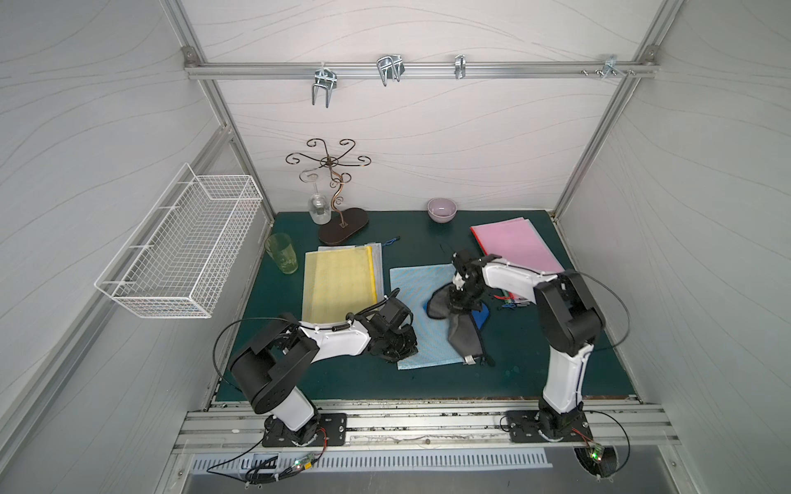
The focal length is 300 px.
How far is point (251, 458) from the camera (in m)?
0.715
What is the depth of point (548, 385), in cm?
65.4
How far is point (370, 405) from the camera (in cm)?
81.3
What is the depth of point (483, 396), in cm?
80.9
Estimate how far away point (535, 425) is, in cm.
74.9
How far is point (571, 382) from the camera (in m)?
0.591
